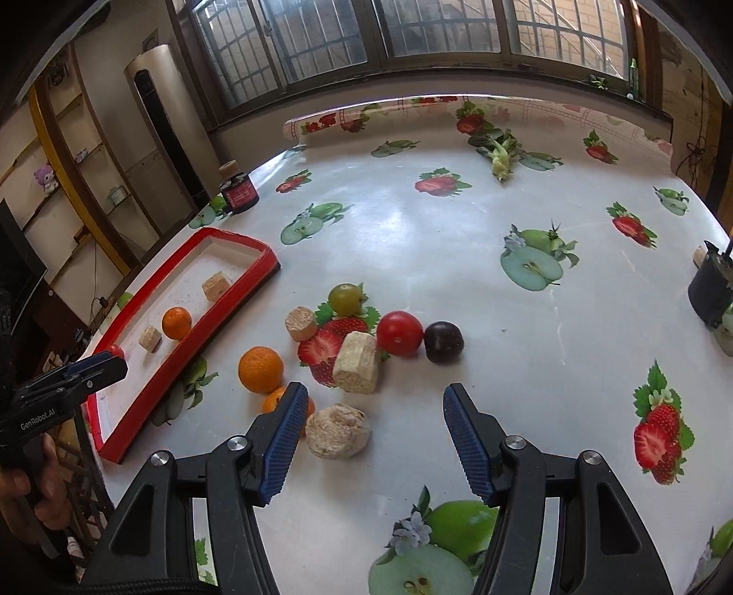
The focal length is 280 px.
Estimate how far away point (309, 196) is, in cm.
39.9
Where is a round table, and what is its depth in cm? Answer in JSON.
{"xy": [458, 256], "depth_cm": 24.6}
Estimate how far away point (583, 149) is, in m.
0.353
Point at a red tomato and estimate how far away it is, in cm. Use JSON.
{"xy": [400, 333], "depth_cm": 17.9}
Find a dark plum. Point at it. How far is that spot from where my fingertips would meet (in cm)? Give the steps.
Where the fingertips would meet: pixel (376, 392), depth ≈ 12.9 cm
Dark plum: pixel (443, 341), depth ≈ 17.4 cm
Ahead = object depth − fingertip depth = 17.4 − 12.9 = 4.5 cm
Right of the fingertips ≈ 4.3 cm
Down from the fingertips ≈ -2.0 cm
Total distance = √(ahead² + right² + down²) = √(4.5² + 4.3² + (-2.0)²) = 6.5 cm
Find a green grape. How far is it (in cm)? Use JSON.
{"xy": [347, 299], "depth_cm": 21.8}
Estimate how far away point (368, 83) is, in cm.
101.9
